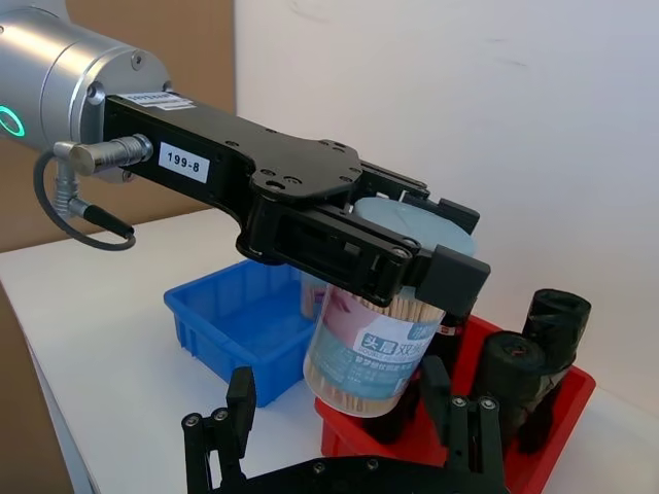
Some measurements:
Where along the depth axis is pixel 48,99, counting from the camera?
[a] 204 millimetres
[b] 141 millimetres
Answer:
b
From the camera, how far is pixel 191,147?
[a] 65 millimetres
[b] 141 millimetres
[c] 680 millimetres
[d] 310 millimetres
Answer:
b
In terms of depth, which comes first from the camera: pixel 596,306 or pixel 259,178?
[a] pixel 596,306
[b] pixel 259,178
Answer:
b
Could you check if pixel 163,277 is closer to the camera than 400 millimetres?
[a] Yes
[b] No
Answer:
b
please estimate depth for pixel 285,288
[a] 634 millimetres
[b] 1341 millimetres
[c] 300 millimetres
Answer:
a
